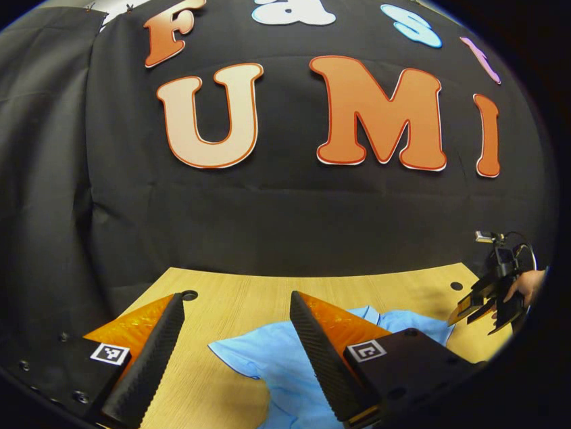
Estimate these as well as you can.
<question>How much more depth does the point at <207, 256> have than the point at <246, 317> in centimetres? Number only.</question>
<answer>15.5</answer>
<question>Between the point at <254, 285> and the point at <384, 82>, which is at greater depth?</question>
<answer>point at <254, 285></answer>
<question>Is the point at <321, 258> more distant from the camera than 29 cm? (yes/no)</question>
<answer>Yes.</answer>
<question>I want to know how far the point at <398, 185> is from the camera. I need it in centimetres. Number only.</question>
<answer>51.1</answer>
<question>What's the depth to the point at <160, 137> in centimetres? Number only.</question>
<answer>50.1</answer>
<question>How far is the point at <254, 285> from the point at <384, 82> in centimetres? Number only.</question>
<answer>70.5</answer>
